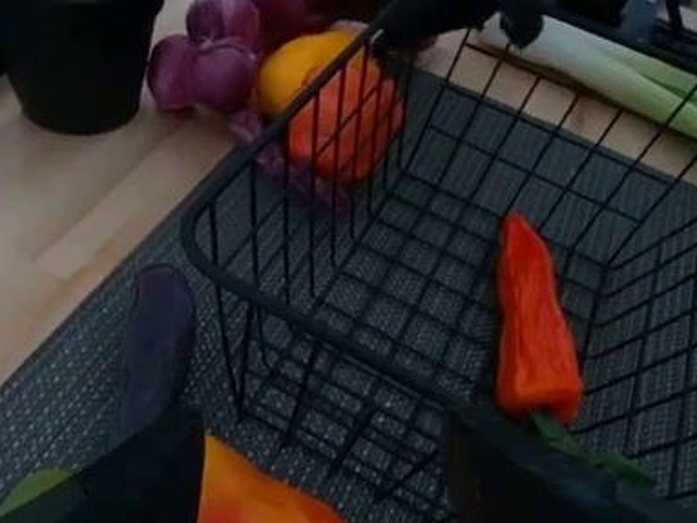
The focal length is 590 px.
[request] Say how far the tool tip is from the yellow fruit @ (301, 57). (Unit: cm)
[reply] Around 33.9 cm, I'd say.
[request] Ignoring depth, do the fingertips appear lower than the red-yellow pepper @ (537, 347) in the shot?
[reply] Yes.
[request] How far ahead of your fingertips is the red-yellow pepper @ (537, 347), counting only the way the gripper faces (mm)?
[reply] 184 mm forward.
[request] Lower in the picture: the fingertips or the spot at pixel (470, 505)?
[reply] The spot at pixel (470, 505) is lower in the picture.
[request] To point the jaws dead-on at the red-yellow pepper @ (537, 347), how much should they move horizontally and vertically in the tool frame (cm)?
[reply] It's 12.3 cm right and 5.3 cm down.
